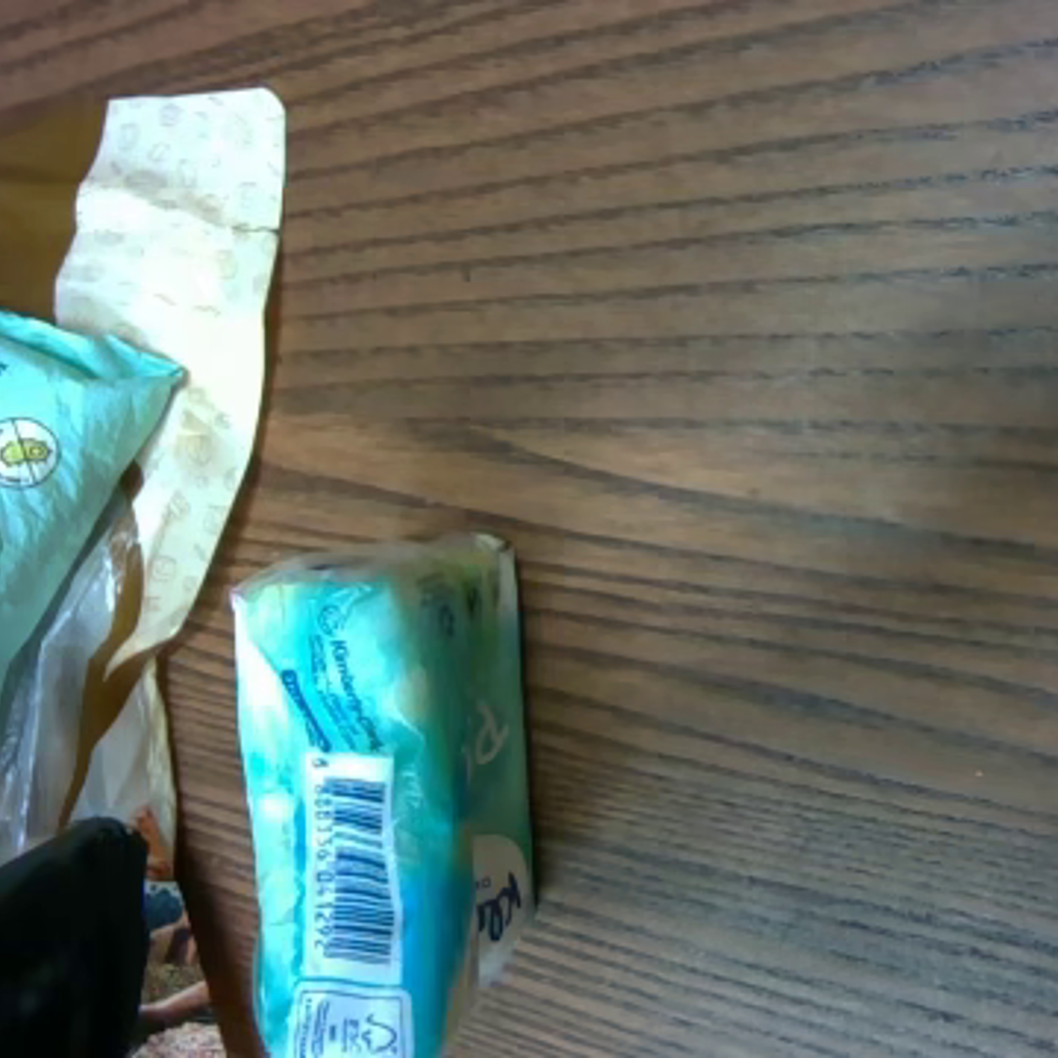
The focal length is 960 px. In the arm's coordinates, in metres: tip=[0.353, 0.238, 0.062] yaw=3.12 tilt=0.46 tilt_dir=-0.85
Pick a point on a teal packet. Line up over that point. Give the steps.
Teal packet: pixel (374, 630)
Going straight down, the gripper lands at: (782, 694)
Error right in the picture ~ -0.046 m
Error up in the picture ~ 0.017 m
Picture right, in the arm's axes = (cos(yaw), sin(yaw)) = (cos(3.12), sin(3.12)) = (-1.000, 0.022)
Picture up, in the arm's axes = (-sin(yaw), cos(yaw)) = (-0.022, -1.000)
Move = error right * picture right + error up * picture up = -0.046 * (-1.000, 0.022) + 0.017 * (-0.022, -1.000) = (0.046, -0.018) m
Target = tip + move = (0.353, 0.238) + (0.046, -0.018) = (0.399, 0.220) m
Distance to move = sqrt(0.046**2 + (-0.018)**2) = 0.049 m
Lined up to begin with (within 0.02 m)? 0.049 >= 0.02, so no
